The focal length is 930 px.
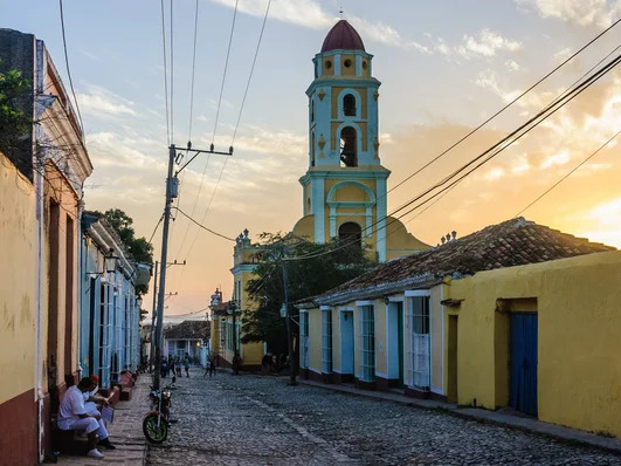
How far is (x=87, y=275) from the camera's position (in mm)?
15645

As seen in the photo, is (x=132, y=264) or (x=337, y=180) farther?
(x=337, y=180)

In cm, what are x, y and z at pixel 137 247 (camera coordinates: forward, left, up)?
(4361, 809, -68)

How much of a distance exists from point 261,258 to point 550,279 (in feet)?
102

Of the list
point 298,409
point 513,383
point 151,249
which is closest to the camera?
point 513,383

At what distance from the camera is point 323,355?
30.9 meters

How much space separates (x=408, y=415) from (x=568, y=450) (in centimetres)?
603

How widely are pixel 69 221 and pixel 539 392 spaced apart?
7.29 metres

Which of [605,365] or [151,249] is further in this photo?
[151,249]

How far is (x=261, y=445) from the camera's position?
12901 mm

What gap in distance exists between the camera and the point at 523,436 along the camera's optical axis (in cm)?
1248

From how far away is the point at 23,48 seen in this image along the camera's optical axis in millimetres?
10002

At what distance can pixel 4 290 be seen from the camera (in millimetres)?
7596

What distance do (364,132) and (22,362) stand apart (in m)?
37.3

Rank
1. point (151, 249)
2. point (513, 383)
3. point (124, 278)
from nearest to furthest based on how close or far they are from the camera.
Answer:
point (513, 383) < point (124, 278) < point (151, 249)

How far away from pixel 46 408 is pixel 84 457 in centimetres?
88

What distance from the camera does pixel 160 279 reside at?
2387cm

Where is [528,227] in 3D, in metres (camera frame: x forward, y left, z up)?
(21.33, -5.00, 0.12)

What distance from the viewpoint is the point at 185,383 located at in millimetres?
36130

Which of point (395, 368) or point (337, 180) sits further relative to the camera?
point (337, 180)

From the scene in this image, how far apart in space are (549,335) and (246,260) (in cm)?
3989

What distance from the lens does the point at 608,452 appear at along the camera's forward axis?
10425 mm

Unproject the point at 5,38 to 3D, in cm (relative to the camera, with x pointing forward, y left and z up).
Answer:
(997, 326, 208)
